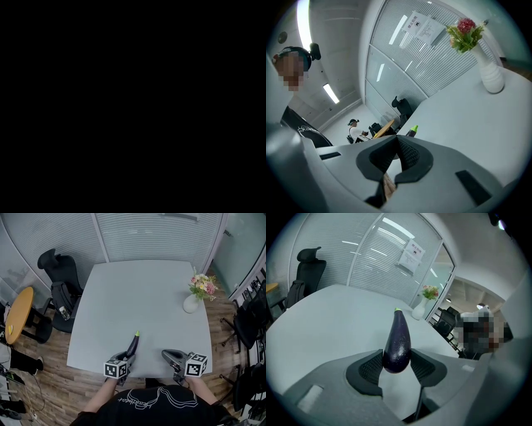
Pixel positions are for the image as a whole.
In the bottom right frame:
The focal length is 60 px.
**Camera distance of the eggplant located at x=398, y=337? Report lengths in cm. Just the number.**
10.1

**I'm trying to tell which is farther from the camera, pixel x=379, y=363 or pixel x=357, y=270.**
pixel x=357, y=270

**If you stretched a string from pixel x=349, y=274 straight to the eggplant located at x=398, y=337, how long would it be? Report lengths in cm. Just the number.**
94.0

